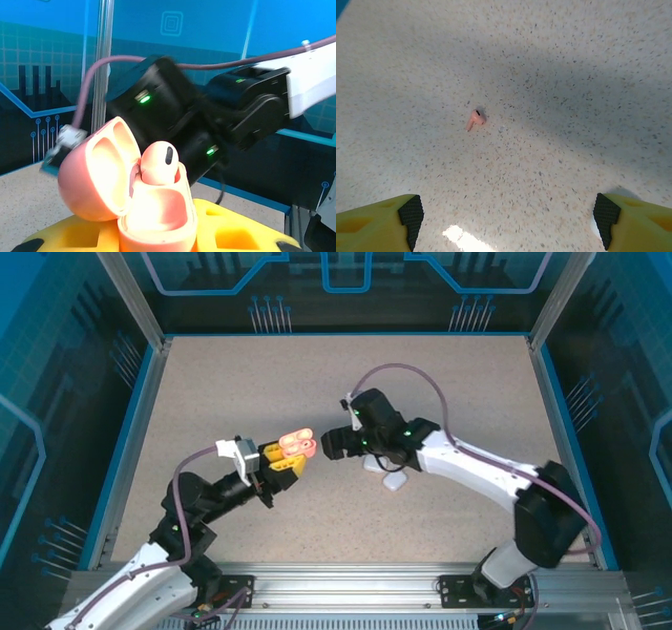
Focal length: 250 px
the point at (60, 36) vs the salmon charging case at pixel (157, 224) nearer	The salmon charging case at pixel (157, 224)
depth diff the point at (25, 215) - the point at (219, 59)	-0.233 metres
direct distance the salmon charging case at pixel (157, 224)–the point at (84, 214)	0.020 metres
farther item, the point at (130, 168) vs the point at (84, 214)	The point at (130, 168)
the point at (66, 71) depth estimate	0.801 metres
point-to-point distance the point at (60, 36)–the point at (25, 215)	0.524 metres
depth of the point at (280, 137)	0.724 metres
